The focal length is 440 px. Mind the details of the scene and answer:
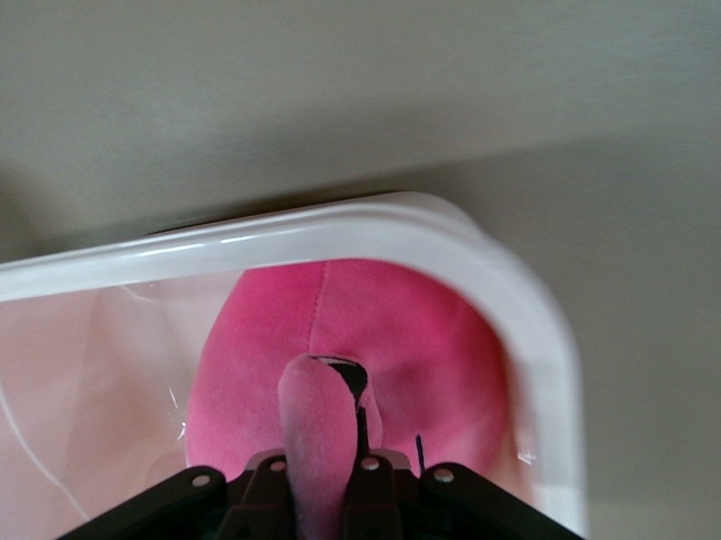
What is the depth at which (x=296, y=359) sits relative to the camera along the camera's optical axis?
13.4 cm

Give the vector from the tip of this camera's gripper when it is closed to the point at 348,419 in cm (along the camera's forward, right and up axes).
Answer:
(-4.3, 0.7, 1.9)

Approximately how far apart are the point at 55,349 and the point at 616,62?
376mm

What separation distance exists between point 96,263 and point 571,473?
209mm

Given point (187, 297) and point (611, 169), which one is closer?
point (611, 169)

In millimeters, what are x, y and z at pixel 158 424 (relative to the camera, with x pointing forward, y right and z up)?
(358, -169, -127)

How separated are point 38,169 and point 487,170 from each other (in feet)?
1.017

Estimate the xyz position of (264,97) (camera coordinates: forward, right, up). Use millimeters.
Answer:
(249, -57, 100)

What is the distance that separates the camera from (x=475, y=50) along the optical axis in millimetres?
215

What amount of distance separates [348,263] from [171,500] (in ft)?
0.347

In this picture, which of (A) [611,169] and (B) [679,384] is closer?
(A) [611,169]

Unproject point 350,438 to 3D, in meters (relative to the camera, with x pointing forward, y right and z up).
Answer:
(0.117, -0.003, -0.045)

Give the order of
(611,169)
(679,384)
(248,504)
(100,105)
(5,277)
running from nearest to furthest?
(248,504) < (5,277) < (611,169) < (679,384) < (100,105)

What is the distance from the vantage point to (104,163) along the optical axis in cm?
29.4

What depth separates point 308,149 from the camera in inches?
10.03

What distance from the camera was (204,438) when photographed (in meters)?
0.170

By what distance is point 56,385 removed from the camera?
0.982 ft

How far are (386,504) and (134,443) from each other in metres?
0.324

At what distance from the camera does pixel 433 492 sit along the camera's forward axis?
0.105 meters

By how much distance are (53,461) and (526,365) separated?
321 mm

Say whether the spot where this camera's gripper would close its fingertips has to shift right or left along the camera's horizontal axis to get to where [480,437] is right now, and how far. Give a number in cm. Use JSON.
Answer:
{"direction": "right", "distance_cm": 6.0}

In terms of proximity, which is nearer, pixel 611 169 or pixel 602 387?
pixel 611 169

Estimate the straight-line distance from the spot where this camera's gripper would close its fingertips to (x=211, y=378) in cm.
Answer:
5.5

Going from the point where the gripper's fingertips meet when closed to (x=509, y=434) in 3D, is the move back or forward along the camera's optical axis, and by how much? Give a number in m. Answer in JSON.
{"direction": "forward", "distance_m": 0.028}

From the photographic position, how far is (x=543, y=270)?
0.820 feet

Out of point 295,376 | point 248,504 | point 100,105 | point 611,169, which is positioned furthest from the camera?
point 100,105

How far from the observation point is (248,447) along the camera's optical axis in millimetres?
159
